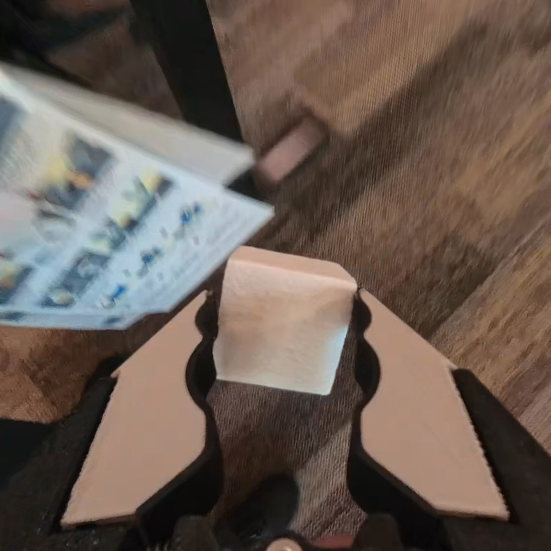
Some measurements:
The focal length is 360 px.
Input: Does the point at (x=224, y=174) appear deeper in the image than the point at (x=155, y=515)?
(A) Yes
(B) No
Output: A
Input: Does the point at (x=479, y=401) lie farther from the camera than the point at (x=359, y=157)?
(A) No
(B) Yes
Output: A
Input: What distance is there between the point at (x=224, y=174) and the point at (x=343, y=472)?
(A) 66.3 cm
(B) 132.9 cm
(C) 266.4 cm
Output: A
Input: The point at (x=350, y=280) is how far from the camera?
(A) 4.4 cm
(B) 24.4 cm
(C) 13.8 cm
(D) 7.7 cm
Output: C
Input: what's the gap in depth from the point at (x=152, y=407) to the point at (x=343, y=472)
(A) 65.8 cm
(B) 31.4 cm
Output: A
Input: What is the true 3D distance from the point at (x=152, y=407) to the point at (x=350, y=280)?
(A) 8.6 cm
(B) 13.0 cm
Output: A
